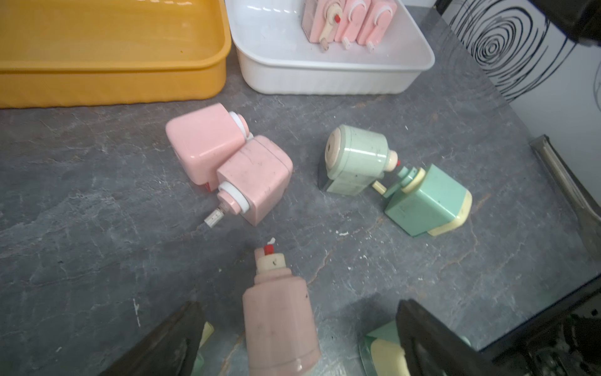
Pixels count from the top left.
What's the depth to pixel (91, 64)?
(A) 1029 mm
(B) 475 mm
(C) 219 mm
C
Tell me how far into the scene pixel (307, 197) sits, measured from the camera.
(A) 169 mm
(B) 295 mm
B
What's the distance from my viewpoint to pixel (378, 134)?
(A) 380 mm
(B) 167 mm
(C) 252 mm
C
Say how far pixel (380, 284) is from pixel (154, 332).
(A) 259 mm
(B) 172 mm
A
I'd like the distance from the camera to pixel (154, 332).
(A) 153 mm
(B) 73 mm
B
does pixel (248, 21) sit closer to the lens than pixel (380, 284) does
(A) Yes
(B) No
B
